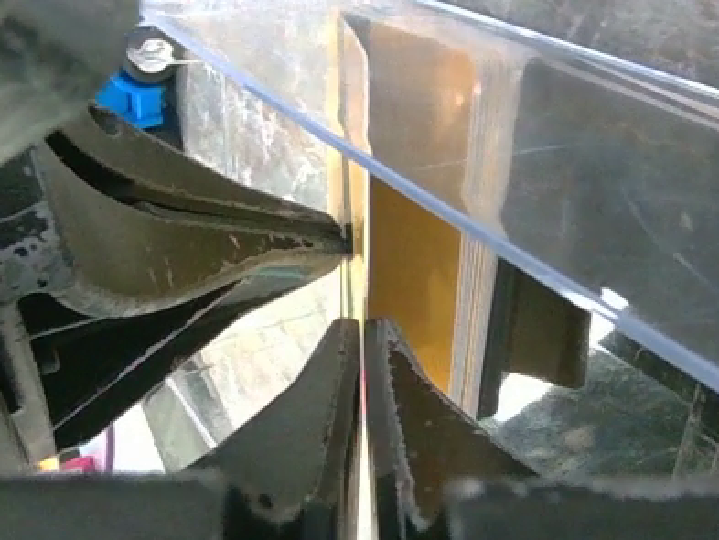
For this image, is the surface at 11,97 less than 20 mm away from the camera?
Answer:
no
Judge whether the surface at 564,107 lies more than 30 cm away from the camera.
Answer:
no
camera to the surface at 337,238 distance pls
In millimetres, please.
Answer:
It's roughly 185 mm from the lens.
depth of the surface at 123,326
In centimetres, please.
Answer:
That's 15.2 cm.
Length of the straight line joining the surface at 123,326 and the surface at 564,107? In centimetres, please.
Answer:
Around 9.2 cm, point to point.
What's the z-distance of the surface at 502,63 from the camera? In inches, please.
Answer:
Estimated at 5.7 in.
